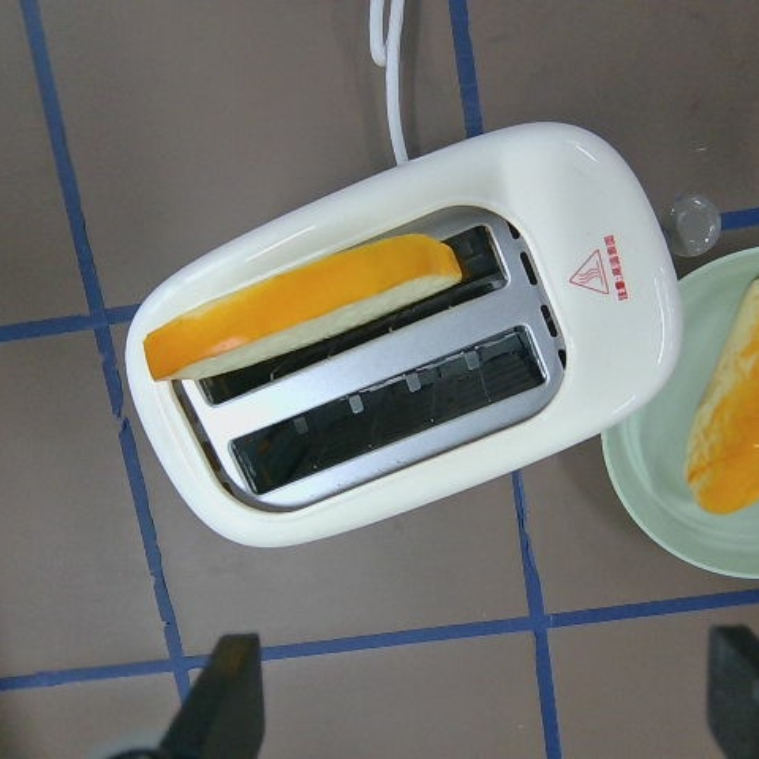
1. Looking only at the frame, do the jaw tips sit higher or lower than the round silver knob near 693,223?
lower
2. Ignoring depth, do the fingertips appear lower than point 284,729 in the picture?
no
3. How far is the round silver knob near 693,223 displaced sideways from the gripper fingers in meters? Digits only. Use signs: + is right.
0.095
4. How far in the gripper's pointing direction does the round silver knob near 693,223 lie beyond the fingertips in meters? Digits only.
0.148
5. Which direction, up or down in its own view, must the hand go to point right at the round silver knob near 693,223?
up
